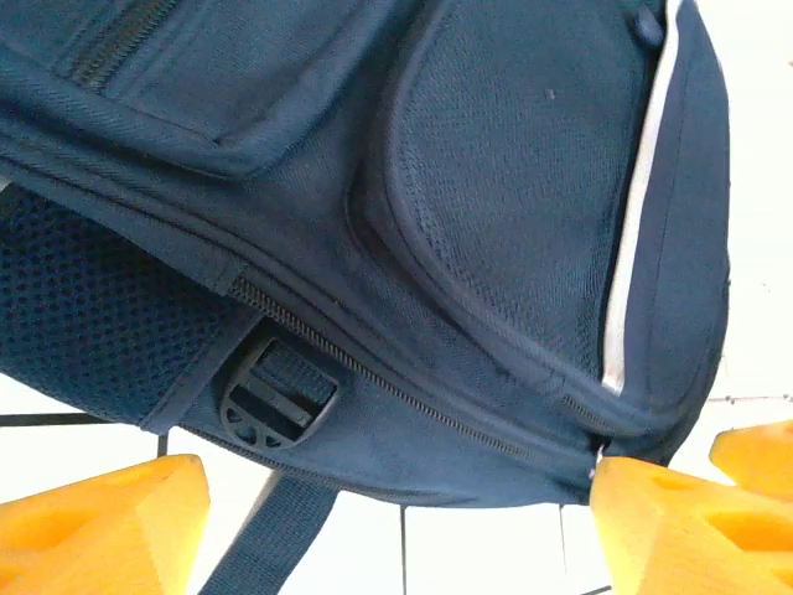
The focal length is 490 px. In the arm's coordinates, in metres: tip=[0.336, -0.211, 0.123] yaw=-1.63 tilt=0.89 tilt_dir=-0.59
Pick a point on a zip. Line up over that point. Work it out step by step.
Zip: at (94, 67)
Going straight down, the gripper lands at: (267, 461)
Error right in the image ≈ -0.063 m
Error up in the image ≈ 0.087 m
Image right, in the arm's axes = (cos(yaw), sin(yaw)) = (cos(-1.63), sin(-1.63)) = (-0.059, -0.998)
Image up, in the arm's axes = (-sin(yaw), cos(yaw)) = (0.998, -0.059)
Move = error right · image right + error up · image up = -0.063 · (-0.059, -0.998) + 0.087 · (0.998, -0.059) = (0.091, 0.058) m
Goal = tip + move = (0.336, -0.211) + (0.091, 0.058) = (0.427, -0.153) m
Distance to move = √(0.091² + 0.058²) = 0.108 m
Already lined up (within 0.02 m)? 0.108 ≥ 0.02, so no
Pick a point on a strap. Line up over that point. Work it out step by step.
Strap: at (270, 544)
Going straight down, the gripper lands at: (267, 461)
Error right in the image ≈ 0.012 m
Error up in the image ≈ -0.031 m
Image right, in the arm's axes = (cos(yaw), sin(yaw)) = (cos(-1.63), sin(-1.63)) = (-0.059, -0.998)
Image up, in the arm's axes = (-sin(yaw), cos(yaw)) = (0.998, -0.059)
Move = error right · image right + error up · image up = 0.012 · (-0.059, -0.998) + (-0.031) · (0.998, -0.059) = (-0.032, -0.010) m
Goal = tip + move = (0.336, -0.211) + (-0.032, -0.010) = (0.304, -0.221) m
Distance to move = √((-0.032)² + (-0.010)²) = 0.034 m
Already lined up (within 0.02 m)? 0.034 ≥ 0.02, so no
